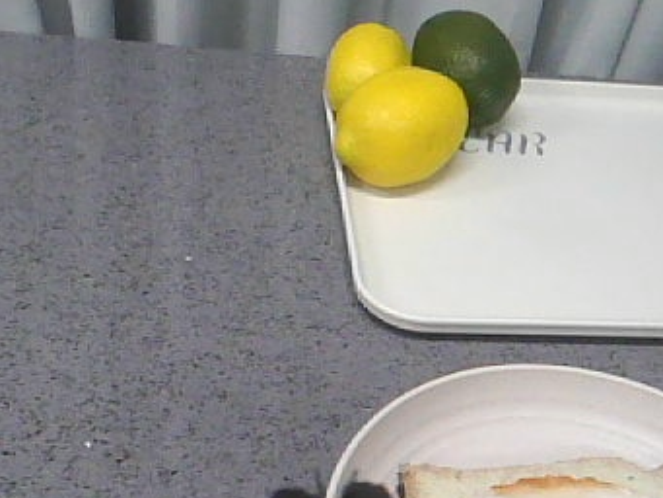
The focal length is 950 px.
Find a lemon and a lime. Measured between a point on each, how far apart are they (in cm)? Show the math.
Lemon: pixel (401, 125), depth ≈ 51.9 cm
Lime: pixel (457, 43), depth ≈ 57.9 cm
Difference across the image ≈ 7.3 cm
Depth difference = 57.9 - 51.9 = 6.0 cm
Distance = √(difference across the image² + depth difference²) = √(7.3² + 6.0²) = 9.4 cm
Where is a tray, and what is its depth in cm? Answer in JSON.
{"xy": [627, 209], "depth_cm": 57.0}
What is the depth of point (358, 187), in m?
0.552
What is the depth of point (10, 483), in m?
0.368
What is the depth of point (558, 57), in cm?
71.9
